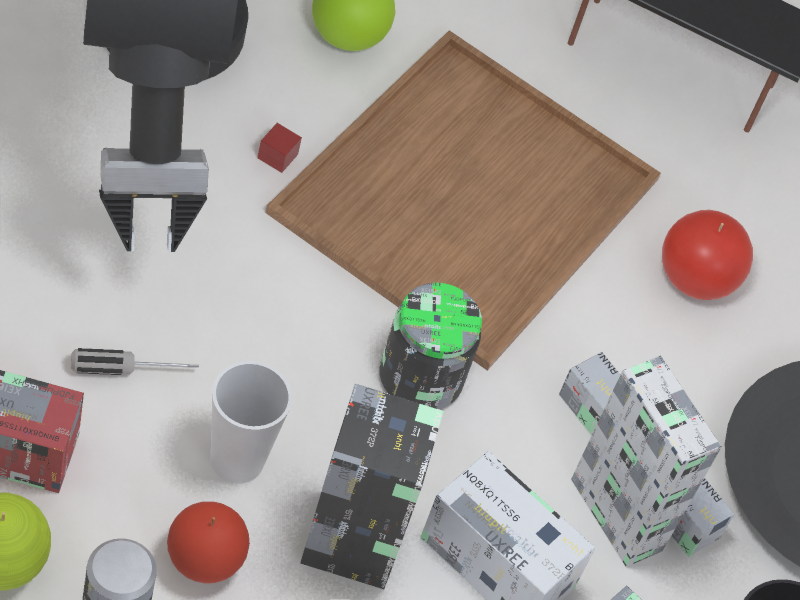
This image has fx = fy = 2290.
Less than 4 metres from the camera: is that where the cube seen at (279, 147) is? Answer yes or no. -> Yes.
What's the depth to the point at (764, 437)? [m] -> 2.06
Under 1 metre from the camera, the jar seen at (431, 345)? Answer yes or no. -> No.
